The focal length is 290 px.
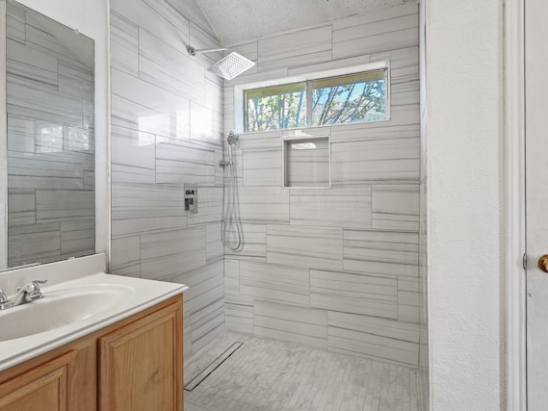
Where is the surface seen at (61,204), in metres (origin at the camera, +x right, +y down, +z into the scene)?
(-1.08, 0.00, 1.46)

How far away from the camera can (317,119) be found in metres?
2.50

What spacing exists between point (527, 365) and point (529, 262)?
35 cm

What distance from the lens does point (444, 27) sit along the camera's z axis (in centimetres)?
102

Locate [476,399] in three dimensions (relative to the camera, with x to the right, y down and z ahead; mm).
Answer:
(710, 683, 1000)

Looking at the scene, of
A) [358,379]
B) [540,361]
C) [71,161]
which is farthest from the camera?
[358,379]

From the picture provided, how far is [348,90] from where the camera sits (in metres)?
2.40

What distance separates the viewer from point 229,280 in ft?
8.85

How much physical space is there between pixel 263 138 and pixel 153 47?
1.05 meters

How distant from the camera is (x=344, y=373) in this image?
6.78 feet

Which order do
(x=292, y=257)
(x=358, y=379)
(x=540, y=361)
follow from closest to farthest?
(x=540, y=361)
(x=358, y=379)
(x=292, y=257)

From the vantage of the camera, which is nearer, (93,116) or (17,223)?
(17,223)

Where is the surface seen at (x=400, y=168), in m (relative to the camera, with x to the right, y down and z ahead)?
(0.93, -0.27, 2.11)

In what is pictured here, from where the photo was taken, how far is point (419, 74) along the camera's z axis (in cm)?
204

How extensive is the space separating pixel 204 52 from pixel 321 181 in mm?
1444

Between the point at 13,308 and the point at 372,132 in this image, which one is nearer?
the point at 13,308

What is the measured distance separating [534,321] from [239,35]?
2754 millimetres

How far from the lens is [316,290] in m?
2.39

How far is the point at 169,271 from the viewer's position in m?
2.08

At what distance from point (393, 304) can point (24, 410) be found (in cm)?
210

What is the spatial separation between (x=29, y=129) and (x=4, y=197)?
1.07 feet

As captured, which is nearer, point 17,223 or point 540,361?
point 540,361

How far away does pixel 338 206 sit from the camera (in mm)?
2302
